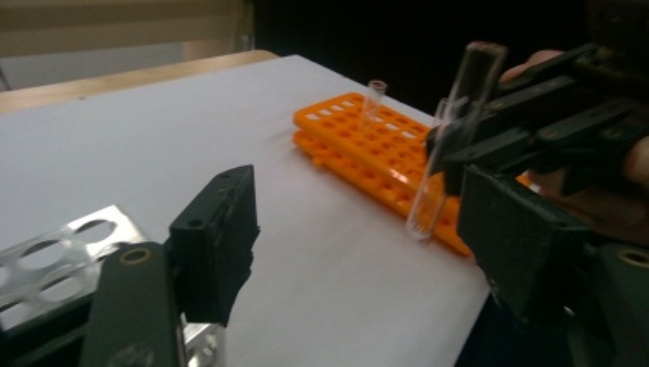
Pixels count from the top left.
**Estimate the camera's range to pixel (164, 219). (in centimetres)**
I'd say 28.9 cm.

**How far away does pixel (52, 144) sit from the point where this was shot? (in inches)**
Its depth is about 13.4 in.

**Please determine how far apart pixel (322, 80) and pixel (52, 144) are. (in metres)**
Estimated: 0.403 m.

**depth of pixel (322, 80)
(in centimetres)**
Roughly 59.6 cm.

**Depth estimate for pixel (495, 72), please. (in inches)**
Around 5.2 in.

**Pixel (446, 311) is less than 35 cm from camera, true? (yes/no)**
yes

